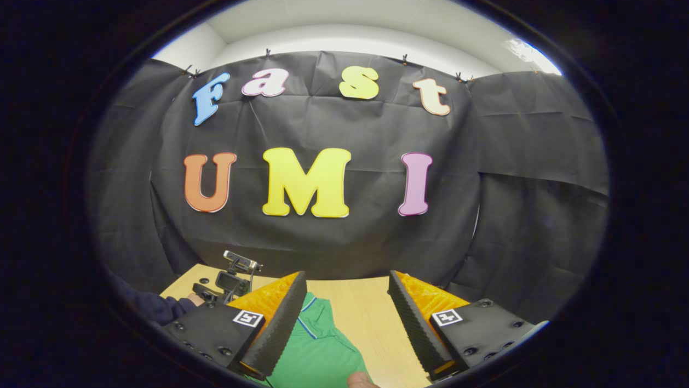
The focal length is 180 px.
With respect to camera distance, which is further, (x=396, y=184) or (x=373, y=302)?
(x=396, y=184)

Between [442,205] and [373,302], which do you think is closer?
[373,302]

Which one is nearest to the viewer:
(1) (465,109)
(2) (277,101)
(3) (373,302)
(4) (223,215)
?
(3) (373,302)

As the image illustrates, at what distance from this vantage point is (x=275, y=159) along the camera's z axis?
0.691m

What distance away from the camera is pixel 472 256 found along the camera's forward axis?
0.729 m

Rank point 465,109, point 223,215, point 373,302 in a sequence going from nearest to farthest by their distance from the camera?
1. point 373,302
2. point 223,215
3. point 465,109

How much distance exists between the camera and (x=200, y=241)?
604 mm

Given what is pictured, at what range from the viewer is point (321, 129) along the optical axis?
2.404ft

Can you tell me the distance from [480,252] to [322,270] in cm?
83.3

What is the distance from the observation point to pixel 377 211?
719mm

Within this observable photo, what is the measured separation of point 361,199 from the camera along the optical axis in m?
0.720

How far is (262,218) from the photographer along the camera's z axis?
0.669 metres

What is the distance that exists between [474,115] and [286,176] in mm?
1174

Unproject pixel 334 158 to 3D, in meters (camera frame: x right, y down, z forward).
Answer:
(-0.040, -0.170, 0.720)

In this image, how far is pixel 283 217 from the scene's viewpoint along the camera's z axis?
682mm

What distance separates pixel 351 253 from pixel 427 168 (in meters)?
0.556

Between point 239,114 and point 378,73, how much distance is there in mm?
822

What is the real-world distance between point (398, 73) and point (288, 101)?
71.0 centimetres

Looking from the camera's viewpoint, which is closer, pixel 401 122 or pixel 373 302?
pixel 373 302

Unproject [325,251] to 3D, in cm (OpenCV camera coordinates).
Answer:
(-8.0, 27.5, 70.1)

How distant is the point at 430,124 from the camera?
0.797 meters

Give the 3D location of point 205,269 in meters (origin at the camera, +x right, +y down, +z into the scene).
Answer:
(-0.701, 0.421, 0.597)

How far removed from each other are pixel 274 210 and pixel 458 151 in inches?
38.21
